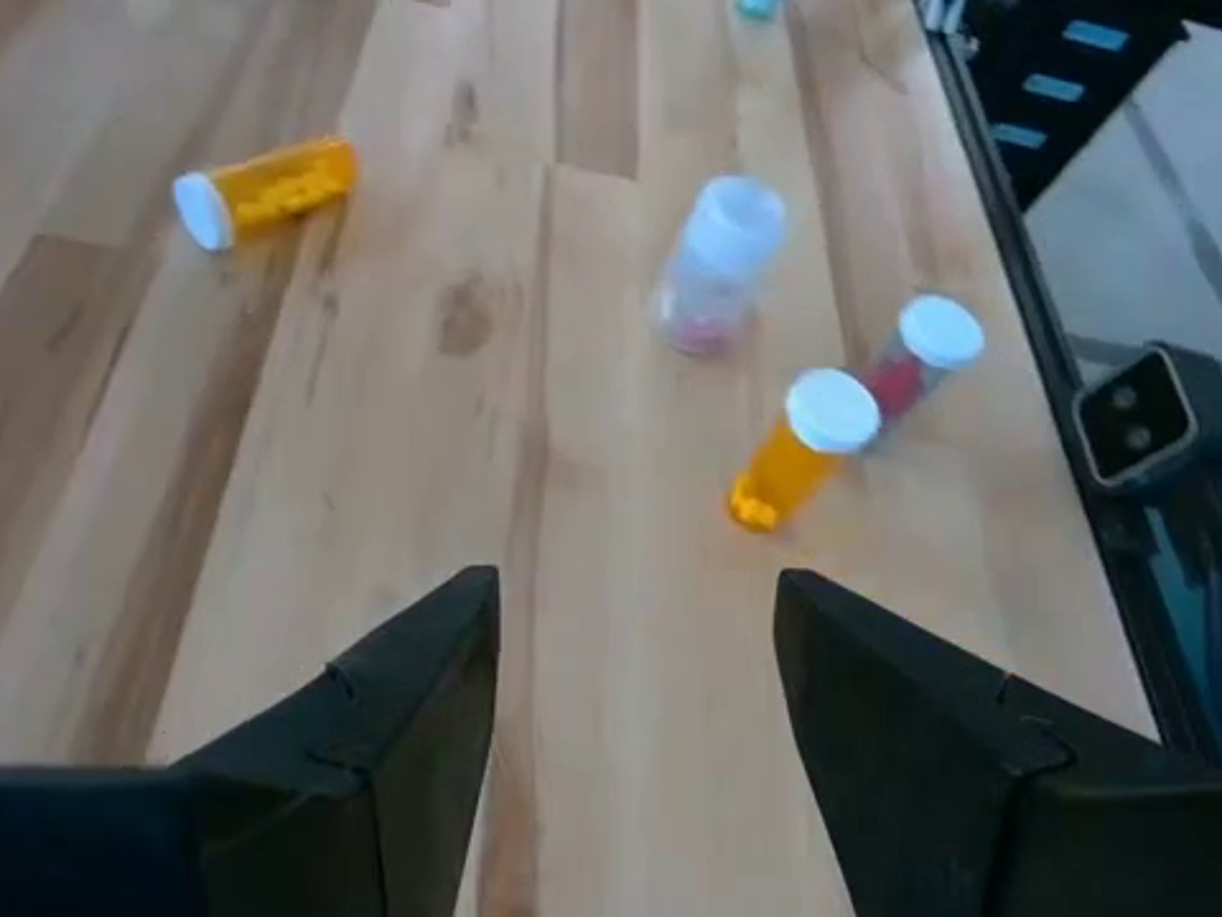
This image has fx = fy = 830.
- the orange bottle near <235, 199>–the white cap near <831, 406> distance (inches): 8.5
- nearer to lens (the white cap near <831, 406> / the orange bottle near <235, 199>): white cap
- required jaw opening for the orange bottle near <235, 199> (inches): 1.0
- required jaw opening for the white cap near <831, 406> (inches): 1.1
